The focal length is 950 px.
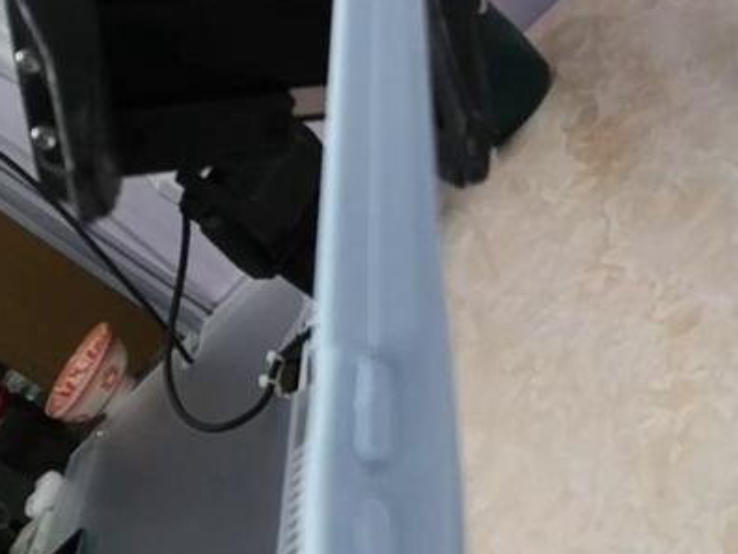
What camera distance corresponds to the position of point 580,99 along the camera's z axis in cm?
57.5

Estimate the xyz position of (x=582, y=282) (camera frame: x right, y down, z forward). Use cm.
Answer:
(10.4, 0.3, 45.8)

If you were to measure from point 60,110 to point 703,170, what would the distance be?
329 mm

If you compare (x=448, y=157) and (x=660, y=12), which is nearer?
(x=448, y=157)

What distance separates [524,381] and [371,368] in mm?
380

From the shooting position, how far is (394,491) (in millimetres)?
71

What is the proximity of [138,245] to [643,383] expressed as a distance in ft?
1.961

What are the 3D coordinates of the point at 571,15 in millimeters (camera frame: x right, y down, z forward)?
(145, -187, 660)

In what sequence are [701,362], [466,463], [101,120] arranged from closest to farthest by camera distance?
[101,120], [701,362], [466,463]

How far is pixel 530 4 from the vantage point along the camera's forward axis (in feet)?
2.362

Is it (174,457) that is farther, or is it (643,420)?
(174,457)

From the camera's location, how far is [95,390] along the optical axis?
944mm

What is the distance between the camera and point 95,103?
0.190 m

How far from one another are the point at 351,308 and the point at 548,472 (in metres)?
0.332

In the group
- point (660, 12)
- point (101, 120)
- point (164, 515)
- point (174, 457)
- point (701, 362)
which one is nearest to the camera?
point (101, 120)

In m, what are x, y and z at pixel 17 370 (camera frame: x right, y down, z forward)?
(-0.661, 0.176, 1.724)

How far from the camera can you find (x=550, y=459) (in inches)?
15.74

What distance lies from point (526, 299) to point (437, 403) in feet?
1.373

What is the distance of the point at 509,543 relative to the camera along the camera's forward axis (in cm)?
38.8

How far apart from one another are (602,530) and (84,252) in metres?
0.624

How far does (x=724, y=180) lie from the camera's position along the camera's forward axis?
41.5 centimetres

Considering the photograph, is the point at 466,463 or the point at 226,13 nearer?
the point at 226,13

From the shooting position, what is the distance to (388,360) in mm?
80
